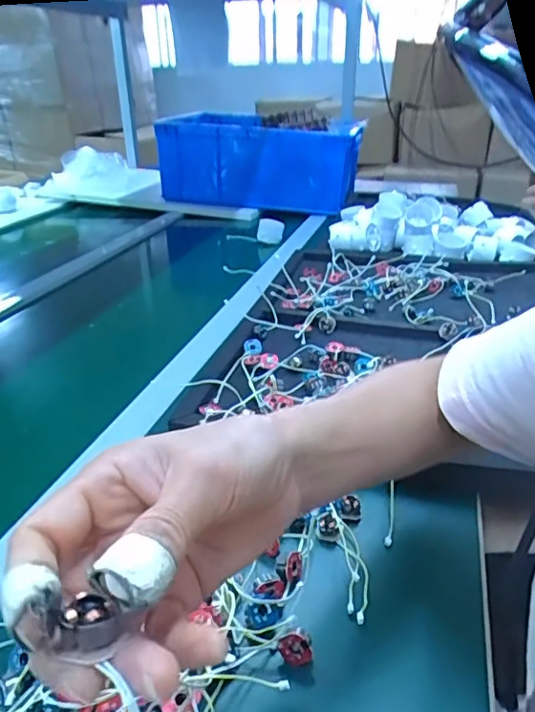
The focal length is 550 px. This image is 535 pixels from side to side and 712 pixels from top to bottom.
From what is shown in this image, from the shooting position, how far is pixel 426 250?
3.122 feet

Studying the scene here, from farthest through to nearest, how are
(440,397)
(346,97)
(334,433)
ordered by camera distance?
(346,97)
(440,397)
(334,433)

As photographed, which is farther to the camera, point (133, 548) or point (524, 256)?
point (524, 256)

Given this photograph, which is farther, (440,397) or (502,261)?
(502,261)

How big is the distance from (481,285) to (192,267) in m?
0.597

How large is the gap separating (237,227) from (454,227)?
1.623 ft

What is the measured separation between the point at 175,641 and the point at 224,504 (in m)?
0.044

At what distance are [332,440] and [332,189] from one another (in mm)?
1134

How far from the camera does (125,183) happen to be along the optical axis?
1632 mm

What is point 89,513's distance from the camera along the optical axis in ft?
0.602

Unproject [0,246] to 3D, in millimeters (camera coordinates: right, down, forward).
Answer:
(-640, -262, 1308)

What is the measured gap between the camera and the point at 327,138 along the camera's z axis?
121.8 centimetres

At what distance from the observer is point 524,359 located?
28.3 cm

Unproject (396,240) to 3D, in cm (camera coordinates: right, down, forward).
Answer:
(23.5, -20.9, 98.9)

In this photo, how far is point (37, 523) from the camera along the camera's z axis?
0.569ft

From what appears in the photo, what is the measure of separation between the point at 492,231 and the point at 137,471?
3.227ft

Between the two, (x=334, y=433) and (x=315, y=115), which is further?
(x=315, y=115)

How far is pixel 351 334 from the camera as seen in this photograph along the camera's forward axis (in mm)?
681

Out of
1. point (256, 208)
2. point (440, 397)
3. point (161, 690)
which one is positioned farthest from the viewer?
point (256, 208)

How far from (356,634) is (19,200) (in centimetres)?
147.5

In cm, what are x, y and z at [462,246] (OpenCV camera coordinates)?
(33.8, -18.9, 94.6)

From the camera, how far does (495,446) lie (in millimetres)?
309

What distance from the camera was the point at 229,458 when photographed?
7.72 inches
